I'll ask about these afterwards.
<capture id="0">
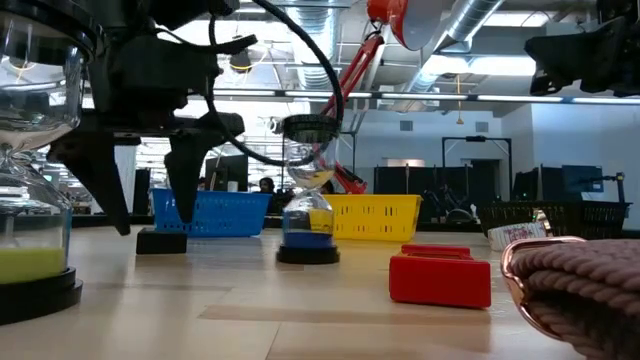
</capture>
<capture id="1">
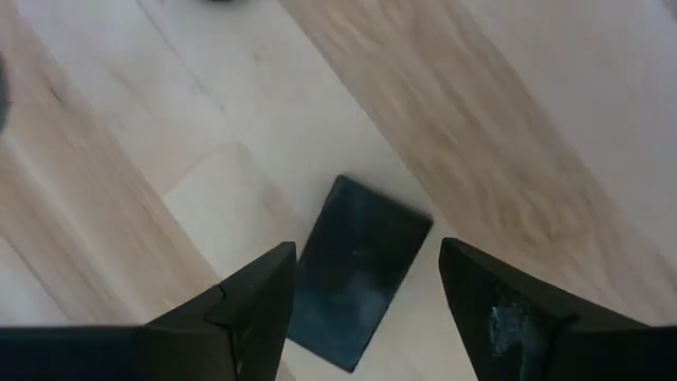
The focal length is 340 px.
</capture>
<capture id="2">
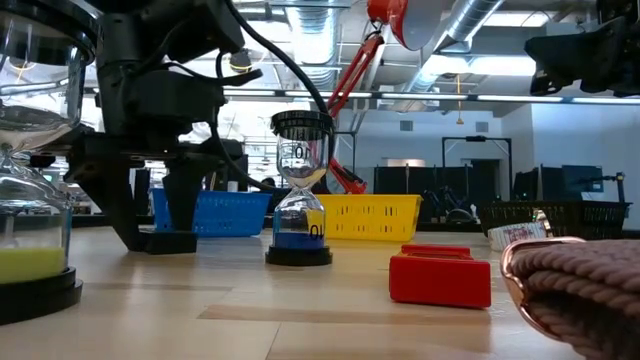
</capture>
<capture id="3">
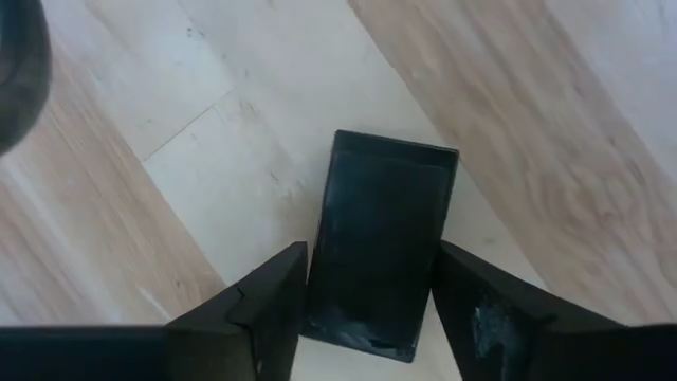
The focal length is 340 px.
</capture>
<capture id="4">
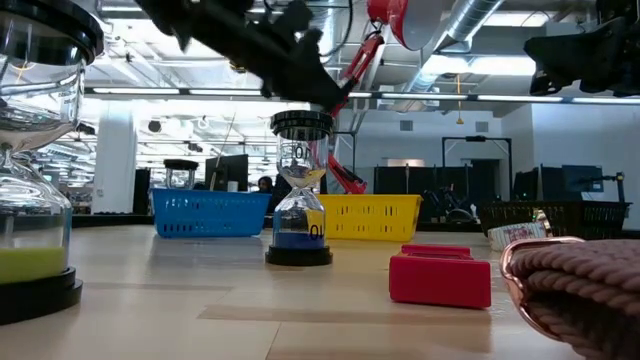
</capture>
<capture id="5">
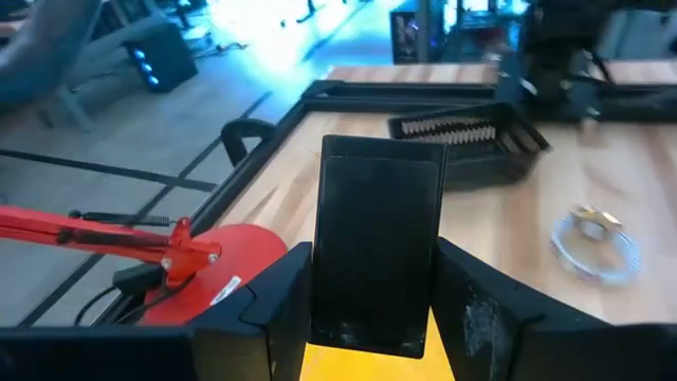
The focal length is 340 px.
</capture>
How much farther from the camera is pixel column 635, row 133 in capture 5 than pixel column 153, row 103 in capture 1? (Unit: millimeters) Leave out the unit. 276
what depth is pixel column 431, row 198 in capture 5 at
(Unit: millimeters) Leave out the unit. 92
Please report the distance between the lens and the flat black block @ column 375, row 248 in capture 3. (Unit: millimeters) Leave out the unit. 97
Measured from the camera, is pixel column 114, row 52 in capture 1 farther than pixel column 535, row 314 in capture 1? Yep.
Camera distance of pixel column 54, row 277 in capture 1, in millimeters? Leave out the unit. 159
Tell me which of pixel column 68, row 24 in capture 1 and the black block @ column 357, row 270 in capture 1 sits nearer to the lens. black block @ column 357, row 270 in capture 1
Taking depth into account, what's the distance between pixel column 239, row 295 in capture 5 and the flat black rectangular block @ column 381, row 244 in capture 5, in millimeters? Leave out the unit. 41
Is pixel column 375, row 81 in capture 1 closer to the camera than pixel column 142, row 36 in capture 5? Yep.
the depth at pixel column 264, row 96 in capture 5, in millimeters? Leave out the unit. 2693
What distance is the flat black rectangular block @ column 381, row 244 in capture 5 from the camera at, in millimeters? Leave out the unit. 93
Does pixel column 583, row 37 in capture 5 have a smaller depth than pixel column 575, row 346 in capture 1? Nope.
